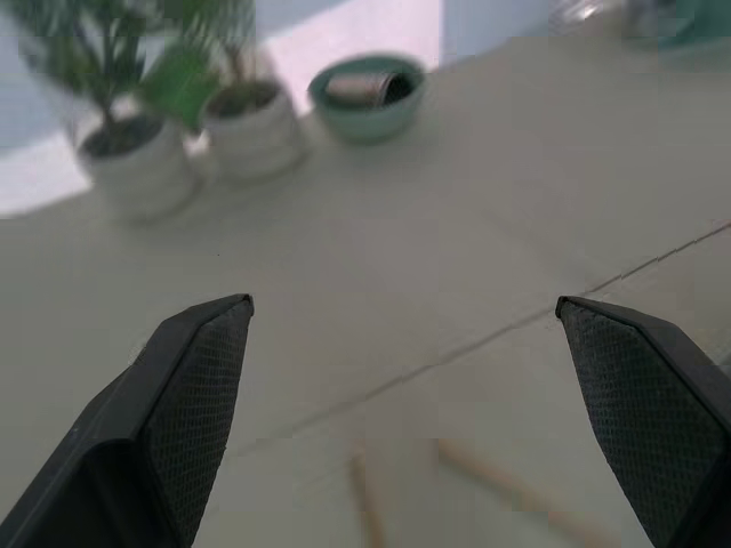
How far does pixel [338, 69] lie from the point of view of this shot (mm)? I'd say 520 mm.
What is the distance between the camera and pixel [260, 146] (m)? The camera is 0.464 m from pixel [260, 146].
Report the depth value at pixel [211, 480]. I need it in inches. About 3.1 in from the camera.
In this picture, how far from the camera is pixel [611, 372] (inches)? The camera is 3.2 in from pixel [611, 372].
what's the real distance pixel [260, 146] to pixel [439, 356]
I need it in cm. roughly 28.9 cm
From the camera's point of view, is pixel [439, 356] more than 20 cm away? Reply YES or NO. YES
